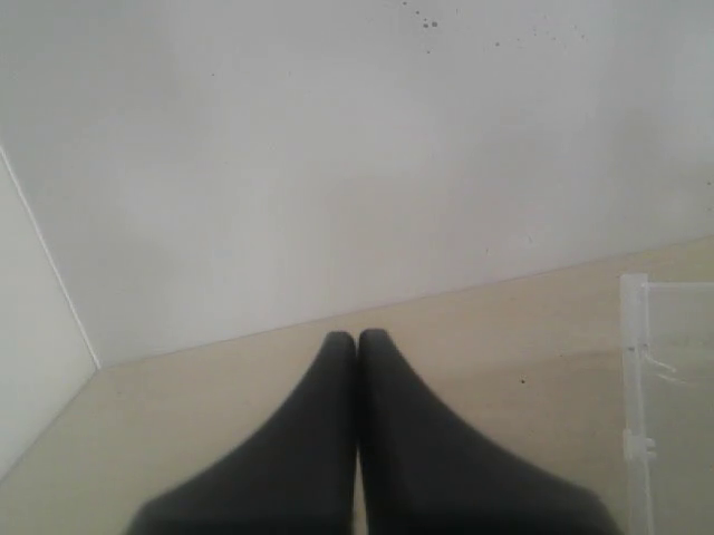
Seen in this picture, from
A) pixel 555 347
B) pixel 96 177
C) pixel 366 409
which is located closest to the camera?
pixel 366 409

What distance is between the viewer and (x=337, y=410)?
0.267ft

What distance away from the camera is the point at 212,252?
62.9cm

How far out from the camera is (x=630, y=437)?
15.13 inches

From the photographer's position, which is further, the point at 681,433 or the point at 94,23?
the point at 94,23

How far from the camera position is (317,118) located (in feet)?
1.859

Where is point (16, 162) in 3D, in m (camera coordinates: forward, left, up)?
(0.595, 0.363, 0.087)

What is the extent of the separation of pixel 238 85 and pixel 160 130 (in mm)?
98

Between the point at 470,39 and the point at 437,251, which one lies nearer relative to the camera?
the point at 470,39

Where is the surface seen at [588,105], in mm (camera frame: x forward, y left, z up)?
(550, -232, 137)

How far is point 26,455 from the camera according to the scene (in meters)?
0.553

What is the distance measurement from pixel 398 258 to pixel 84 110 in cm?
36.8

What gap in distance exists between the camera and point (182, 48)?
0.545 metres

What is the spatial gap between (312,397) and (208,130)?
0.531 meters

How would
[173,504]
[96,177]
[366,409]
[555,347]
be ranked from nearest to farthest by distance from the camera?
[173,504], [366,409], [555,347], [96,177]

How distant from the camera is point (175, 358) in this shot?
2.197 ft

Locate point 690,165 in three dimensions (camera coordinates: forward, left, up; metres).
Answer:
(0.570, -0.345, 0.080)

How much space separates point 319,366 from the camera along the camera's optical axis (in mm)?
96

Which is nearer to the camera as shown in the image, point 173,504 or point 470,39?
point 173,504

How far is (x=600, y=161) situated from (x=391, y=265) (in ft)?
0.810

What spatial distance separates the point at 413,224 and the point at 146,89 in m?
0.311

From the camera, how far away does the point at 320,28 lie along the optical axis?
1.752ft

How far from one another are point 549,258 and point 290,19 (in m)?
0.375
